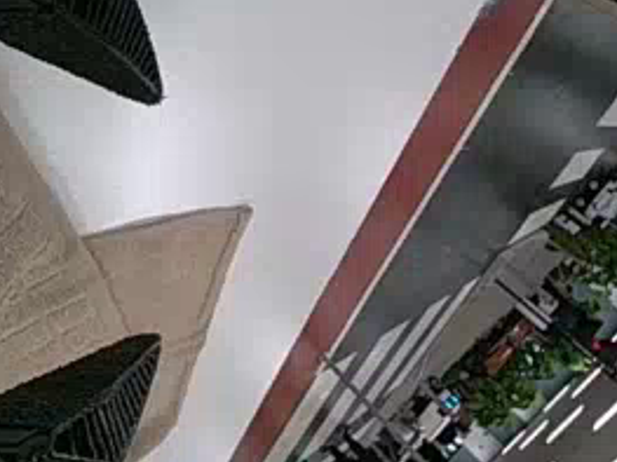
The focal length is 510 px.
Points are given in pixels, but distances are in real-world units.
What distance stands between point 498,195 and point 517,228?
2.075 meters

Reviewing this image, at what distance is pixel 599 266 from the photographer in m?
8.174

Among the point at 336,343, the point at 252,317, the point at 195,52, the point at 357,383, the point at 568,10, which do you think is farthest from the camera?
the point at 357,383

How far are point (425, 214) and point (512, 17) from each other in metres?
1.441

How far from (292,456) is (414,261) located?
2.830 meters

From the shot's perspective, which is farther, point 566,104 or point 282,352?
point 566,104

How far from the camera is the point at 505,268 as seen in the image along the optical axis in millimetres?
7772

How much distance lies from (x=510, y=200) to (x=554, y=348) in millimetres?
9333

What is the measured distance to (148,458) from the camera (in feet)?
2.114

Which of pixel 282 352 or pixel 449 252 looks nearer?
pixel 282 352

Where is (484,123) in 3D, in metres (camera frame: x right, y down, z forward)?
(1.127, -0.690, 3.141)

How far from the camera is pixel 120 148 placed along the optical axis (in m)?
0.314

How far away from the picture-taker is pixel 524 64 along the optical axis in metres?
2.956

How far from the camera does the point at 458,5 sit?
1.430 ft

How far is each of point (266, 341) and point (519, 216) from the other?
6.072m

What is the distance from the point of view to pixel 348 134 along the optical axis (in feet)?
1.510

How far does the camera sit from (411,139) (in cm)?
252.4

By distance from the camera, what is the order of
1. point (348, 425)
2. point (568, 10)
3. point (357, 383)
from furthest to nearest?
point (348, 425), point (357, 383), point (568, 10)

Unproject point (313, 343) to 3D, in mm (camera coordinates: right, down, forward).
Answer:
(41, 773, 3526)

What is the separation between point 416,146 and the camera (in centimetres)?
262.7

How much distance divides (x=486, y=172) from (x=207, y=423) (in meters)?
3.625

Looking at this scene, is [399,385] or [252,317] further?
[399,385]

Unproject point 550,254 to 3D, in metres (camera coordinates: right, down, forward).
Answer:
(4.641, 0.456, 9.355)
